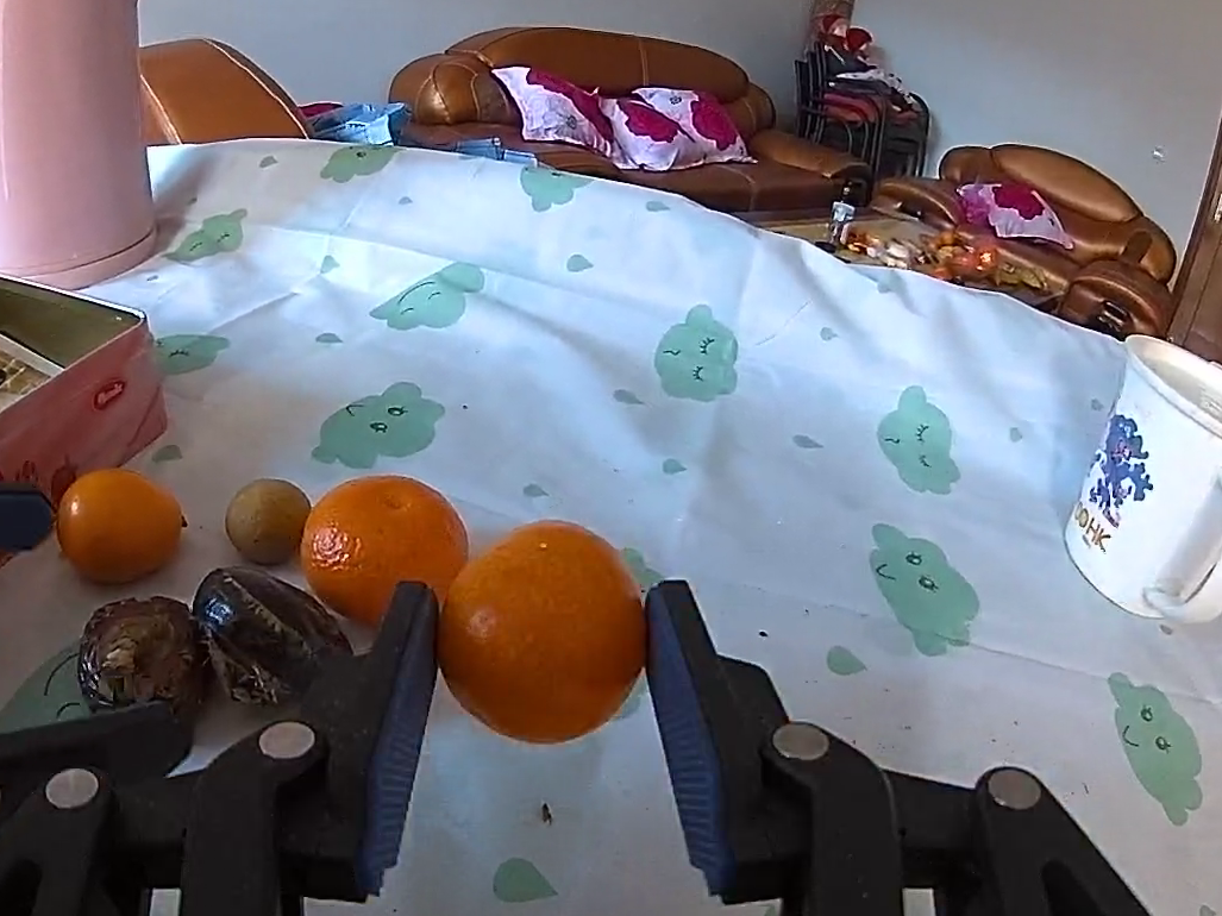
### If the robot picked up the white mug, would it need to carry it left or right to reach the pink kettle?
Left

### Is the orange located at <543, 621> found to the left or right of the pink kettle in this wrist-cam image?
Right

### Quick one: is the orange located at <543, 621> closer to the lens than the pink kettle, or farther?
Closer

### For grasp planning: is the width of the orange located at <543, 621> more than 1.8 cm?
Yep

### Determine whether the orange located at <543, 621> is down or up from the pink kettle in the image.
Down

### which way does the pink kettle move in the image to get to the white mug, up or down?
Down

